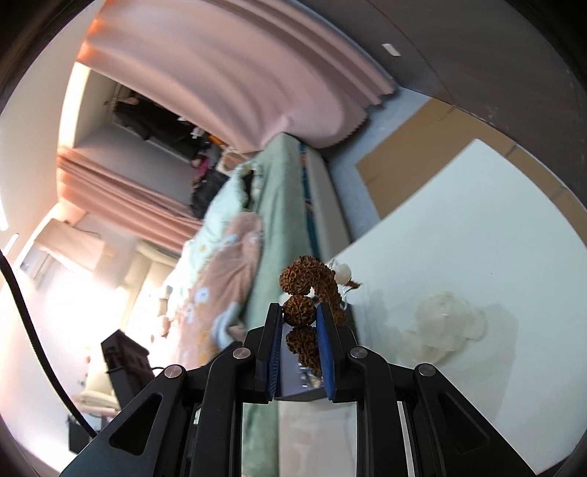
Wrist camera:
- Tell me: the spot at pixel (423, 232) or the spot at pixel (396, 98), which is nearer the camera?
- The spot at pixel (423, 232).
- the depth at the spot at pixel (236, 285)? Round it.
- 0.58 m.
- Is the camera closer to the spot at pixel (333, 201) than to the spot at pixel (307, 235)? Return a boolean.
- False
